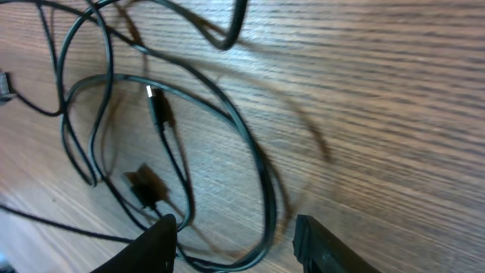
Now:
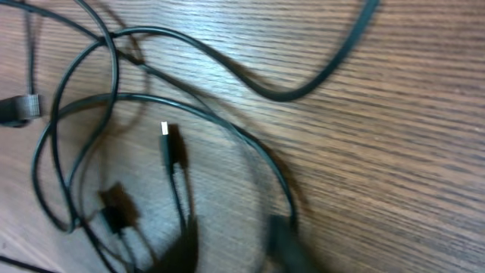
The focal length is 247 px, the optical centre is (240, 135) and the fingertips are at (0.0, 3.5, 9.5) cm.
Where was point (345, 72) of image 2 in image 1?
[296, 14]
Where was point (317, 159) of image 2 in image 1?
[278, 103]
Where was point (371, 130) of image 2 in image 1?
[324, 71]
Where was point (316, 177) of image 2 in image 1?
[278, 120]
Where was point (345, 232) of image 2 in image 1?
[307, 170]
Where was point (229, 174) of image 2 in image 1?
[208, 124]
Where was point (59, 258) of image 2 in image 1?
[92, 208]
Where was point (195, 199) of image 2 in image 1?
[185, 149]
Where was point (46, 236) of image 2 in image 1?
[81, 190]
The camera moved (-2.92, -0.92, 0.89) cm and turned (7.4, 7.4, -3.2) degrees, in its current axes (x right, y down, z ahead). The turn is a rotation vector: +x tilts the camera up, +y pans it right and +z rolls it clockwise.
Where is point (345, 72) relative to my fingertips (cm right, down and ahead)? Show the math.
In image 1: (296, 14)
Lens distortion: small
Corrected for the turn = (296, 14) rotated by (-7.4, -7.4, 3.2) degrees = (267, 56)
Parallax in x = 267 - 345 = -78 px
Pixels from centre = 267 - 240 = 27 px
Depth = (focal length * move right - pixels from centre * move ahead) / parallax = (247 * (-2.92) - 27 * 0.89) / (-78) = (-721.24 - 24.03) / (-78) = -745.27 / (-78) = 9.6 cm
Right of the camera = (x - centre x) * depth / focal length = (345 - 240) * 9.6 / 247 = 4.1 cm
Down from the camera = (y - centre y) * depth / focal length = (72 - 135) * 9.6 / 247 = -2.4 cm
From the fingertips = (right, down, depth) - fingertips = (4.1, -2.4, 9.6) - (0.0, 3.5, 9.5) = (4.1, -5.9, 0.1) cm
Between the fingers? no
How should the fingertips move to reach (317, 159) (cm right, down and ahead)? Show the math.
In image 1: (278, 103)
Lens distortion: small
Corrected for the turn = (278, 103) rotated by (-7.4, -7.4, 3.2) degrees = (246, 137)
Parallax in x = 246 - 317 = -71 px
Pixels from centre = 246 - 240 = 6 px
Depth = (focal length * move right - pixels from centre * move ahead) / parallax = (247 * (-2.92) - 6 * 0.89) / (-71) = (-721.24 - 5.34) / (-71) = -726.58 / (-71) = 10.2 cm
Right of the camera = (x - centre x) * depth / focal length = (317 - 240) * 10.2 / 247 = 3.2 cm
Down from the camera = (y - centre y) * depth / focal length = (159 - 135) * 10.2 / 247 = 1.0 cm
From the fingertips = (right, down, depth) - fingertips = (3.2, 1.0, 10.2) - (0.0, 3.5, 9.5) = (3.2, -2.5, 0.7) cm
Between the fingers? no
